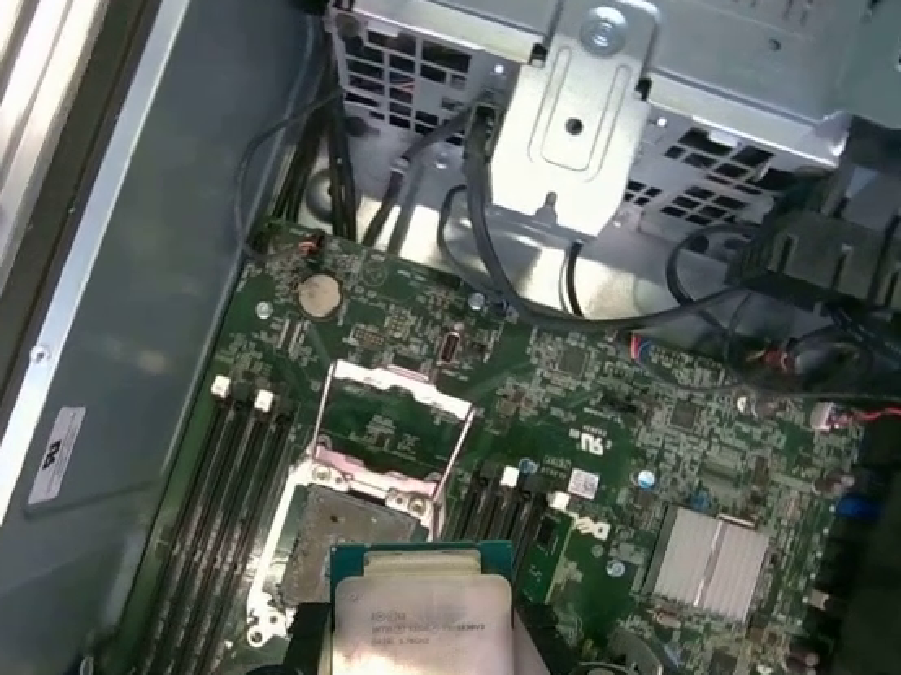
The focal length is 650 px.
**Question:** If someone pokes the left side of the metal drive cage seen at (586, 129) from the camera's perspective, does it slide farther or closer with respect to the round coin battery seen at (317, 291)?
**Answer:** Farther.

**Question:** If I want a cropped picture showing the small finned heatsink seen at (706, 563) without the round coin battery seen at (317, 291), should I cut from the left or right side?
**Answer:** Left.

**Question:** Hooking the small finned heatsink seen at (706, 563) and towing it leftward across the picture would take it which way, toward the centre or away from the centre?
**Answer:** Toward the centre.

